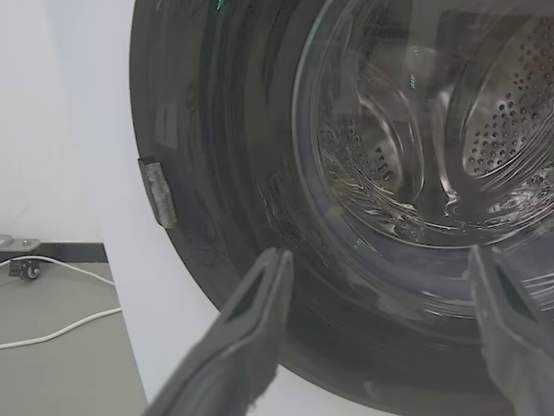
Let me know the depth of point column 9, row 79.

976 mm

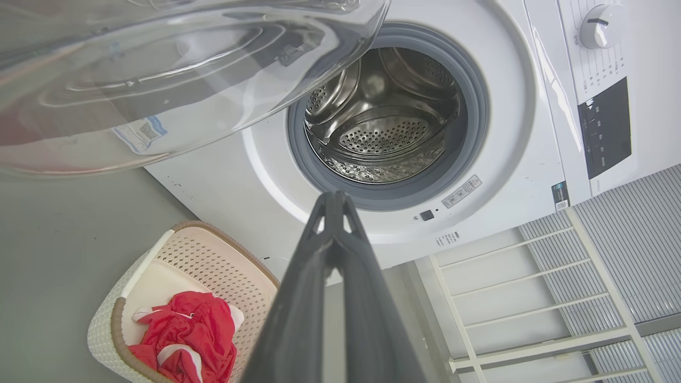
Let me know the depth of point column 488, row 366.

1827 mm

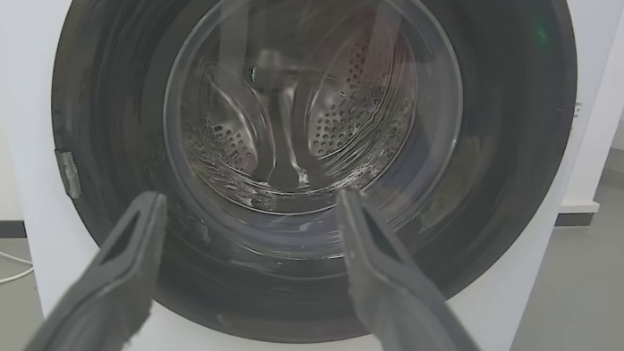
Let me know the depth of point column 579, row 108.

498 mm

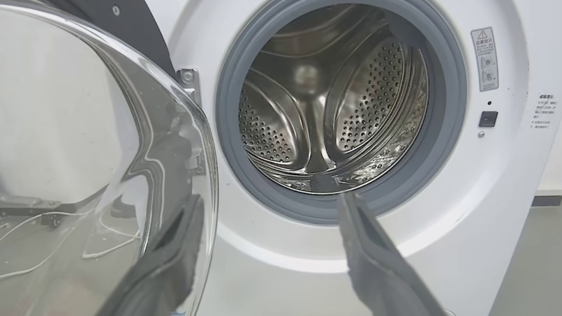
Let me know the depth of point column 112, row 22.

291 mm

